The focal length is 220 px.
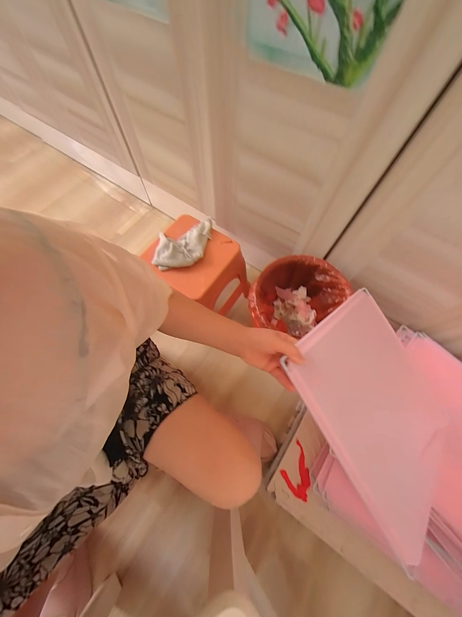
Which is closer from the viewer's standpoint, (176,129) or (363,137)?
(363,137)

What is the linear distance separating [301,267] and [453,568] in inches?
30.00

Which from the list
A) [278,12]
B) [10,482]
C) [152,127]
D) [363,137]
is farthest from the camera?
[152,127]

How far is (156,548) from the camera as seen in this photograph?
613mm

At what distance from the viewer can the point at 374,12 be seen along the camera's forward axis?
10.84 inches

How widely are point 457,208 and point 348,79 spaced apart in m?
0.283

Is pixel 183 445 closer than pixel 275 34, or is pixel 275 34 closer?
pixel 183 445

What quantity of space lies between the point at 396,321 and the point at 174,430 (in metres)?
0.692

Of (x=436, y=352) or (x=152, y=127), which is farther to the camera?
(x=152, y=127)

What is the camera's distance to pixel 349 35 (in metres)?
0.303

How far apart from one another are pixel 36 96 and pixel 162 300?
129.0cm

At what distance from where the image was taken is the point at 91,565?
0.582 meters

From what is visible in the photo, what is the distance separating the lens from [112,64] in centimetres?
57.8

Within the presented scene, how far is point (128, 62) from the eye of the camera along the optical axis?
0.531 metres

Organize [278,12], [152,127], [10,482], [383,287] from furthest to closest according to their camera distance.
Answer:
[152,127]
[383,287]
[278,12]
[10,482]

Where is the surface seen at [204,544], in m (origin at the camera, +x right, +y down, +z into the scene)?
(-0.075, 0.675, 0.624)

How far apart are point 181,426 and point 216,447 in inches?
2.24

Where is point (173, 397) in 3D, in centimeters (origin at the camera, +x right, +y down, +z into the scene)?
(-8.9, 13.7, 33.7)

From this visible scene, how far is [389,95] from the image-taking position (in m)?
0.323

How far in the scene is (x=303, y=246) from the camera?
2.184 ft

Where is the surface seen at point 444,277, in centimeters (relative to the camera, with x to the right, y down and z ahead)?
(48.1, -7.1, 49.2)

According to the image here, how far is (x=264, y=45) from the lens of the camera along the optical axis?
0.351m

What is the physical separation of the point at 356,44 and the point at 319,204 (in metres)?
0.256
